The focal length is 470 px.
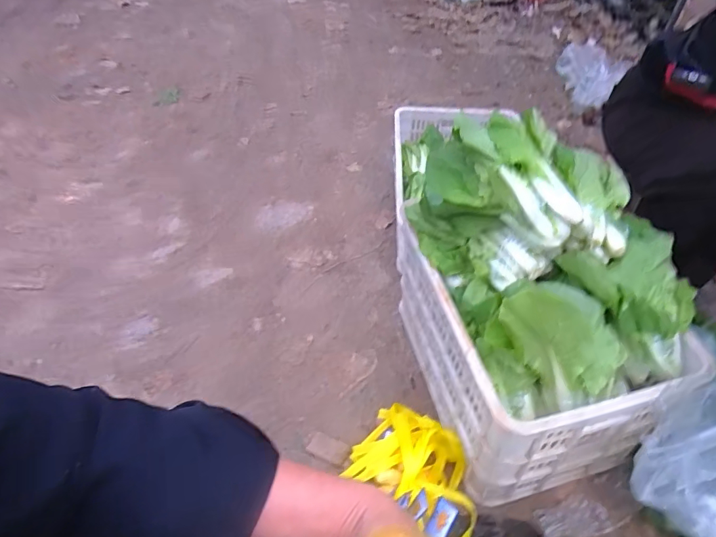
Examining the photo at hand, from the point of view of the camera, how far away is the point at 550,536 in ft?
2.44

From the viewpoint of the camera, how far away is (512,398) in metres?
0.73

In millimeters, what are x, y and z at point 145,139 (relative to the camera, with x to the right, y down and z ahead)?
(-723, -444, 1692)

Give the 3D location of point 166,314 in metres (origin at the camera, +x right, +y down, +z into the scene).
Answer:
(-0.442, 0.108, 1.142)

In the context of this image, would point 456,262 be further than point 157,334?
No

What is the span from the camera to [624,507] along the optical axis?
760mm

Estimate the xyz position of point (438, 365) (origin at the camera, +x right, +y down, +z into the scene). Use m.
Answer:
(0.157, 0.188, 0.890)

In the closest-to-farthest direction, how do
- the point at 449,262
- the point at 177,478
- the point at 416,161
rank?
the point at 177,478
the point at 449,262
the point at 416,161

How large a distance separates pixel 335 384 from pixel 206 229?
2.030 ft

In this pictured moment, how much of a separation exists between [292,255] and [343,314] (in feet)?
0.79

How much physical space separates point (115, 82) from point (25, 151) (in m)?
0.50

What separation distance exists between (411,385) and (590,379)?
417 mm

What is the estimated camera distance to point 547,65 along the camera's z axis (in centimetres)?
222.6

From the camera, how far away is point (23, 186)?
1.51 meters

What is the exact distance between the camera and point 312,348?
42.03 inches

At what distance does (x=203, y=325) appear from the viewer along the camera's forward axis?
1.12 m

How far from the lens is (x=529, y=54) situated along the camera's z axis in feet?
7.45

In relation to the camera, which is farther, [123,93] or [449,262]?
[123,93]

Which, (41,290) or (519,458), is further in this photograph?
(41,290)

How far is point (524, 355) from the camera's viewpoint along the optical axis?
677mm

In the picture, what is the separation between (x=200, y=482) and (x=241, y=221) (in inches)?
42.18

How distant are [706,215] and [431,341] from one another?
0.55 metres

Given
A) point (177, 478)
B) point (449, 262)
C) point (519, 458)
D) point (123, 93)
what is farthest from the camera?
point (123, 93)
